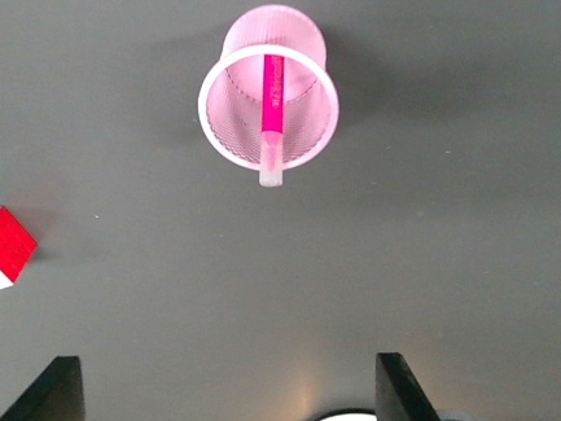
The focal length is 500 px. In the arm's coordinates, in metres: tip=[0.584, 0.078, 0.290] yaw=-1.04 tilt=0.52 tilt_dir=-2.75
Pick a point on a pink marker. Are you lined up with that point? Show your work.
Pink marker: at (271, 119)
Going straight down, the gripper lands at: (271, 106)
Gap right in the picture ≈ 0.000 m
Gap up in the picture ≈ -0.007 m
Picture right, in the arm's axes = (cos(yaw), sin(yaw)) = (cos(-1.04), sin(-1.04)) = (0.506, -0.862)
Picture up, in the arm's axes = (-sin(yaw), cos(yaw)) = (0.862, 0.506)
Move = gap right × picture right + gap up × picture up = 0.000 × (0.506, -0.862) + (-0.007) × (0.862, 0.506) = (-0.006, -0.004) m
New position = tip + move = (0.584, 0.078) + (-0.006, -0.004) = (0.578, 0.074) m
Distance to move = √((-0.006)² + (-0.004)²) = 0.007 m
Lined up (within 0.02 m)? 0.007 < 0.02, so yes
